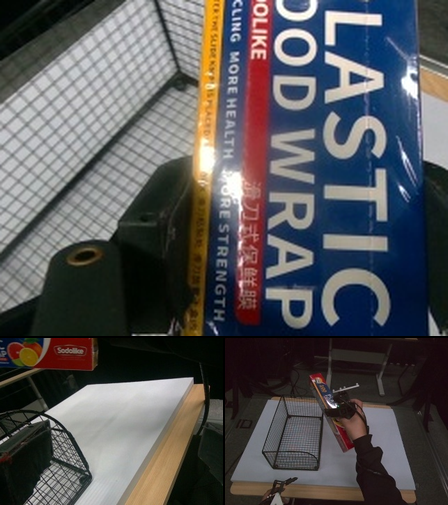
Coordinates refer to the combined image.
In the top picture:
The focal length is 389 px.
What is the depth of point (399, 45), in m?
0.094
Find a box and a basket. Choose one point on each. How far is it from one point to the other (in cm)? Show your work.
Box: pixel (327, 160), depth ≈ 8.7 cm
Basket: pixel (15, 160), depth ≈ 39.4 cm
Difference in the image plane ≈ 26.4 cm
Depth difference = 39.4 - 8.7 = 30.7 cm
Total distance = sqrt(difference in the image plane^2 + depth difference^2) = sqrt(26.4^2 + 30.7^2) = 40.5 cm
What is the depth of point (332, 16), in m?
0.096
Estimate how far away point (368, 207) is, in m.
0.083
